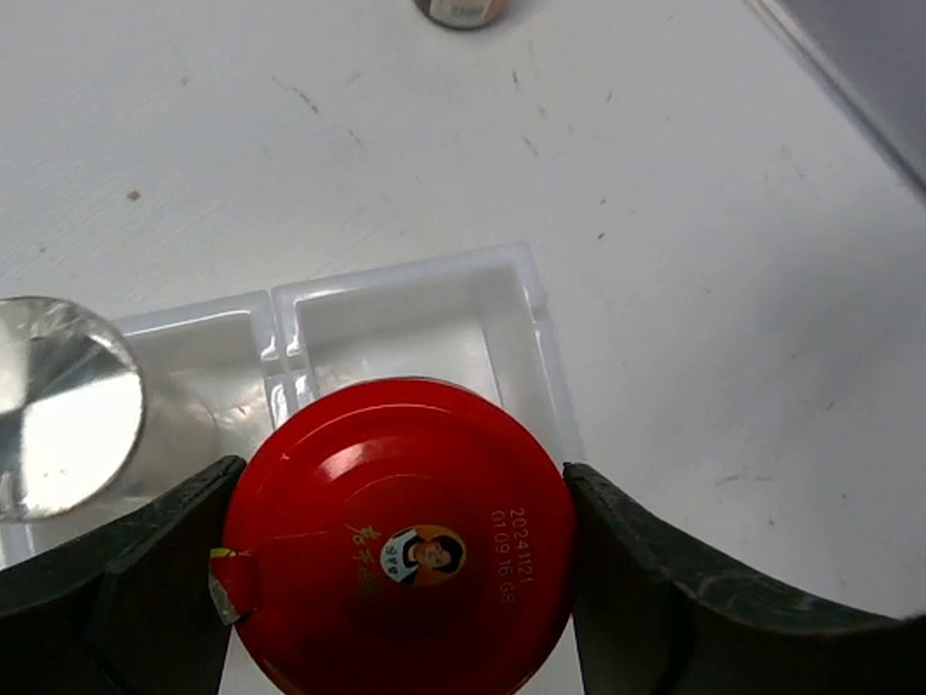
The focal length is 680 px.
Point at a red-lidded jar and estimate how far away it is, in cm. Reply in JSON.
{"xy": [400, 523], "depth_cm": 11.6}
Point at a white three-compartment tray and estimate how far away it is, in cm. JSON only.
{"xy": [463, 318], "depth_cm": 38.4}
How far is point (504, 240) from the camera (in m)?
0.40
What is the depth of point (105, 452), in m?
0.20
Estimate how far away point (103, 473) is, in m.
0.20
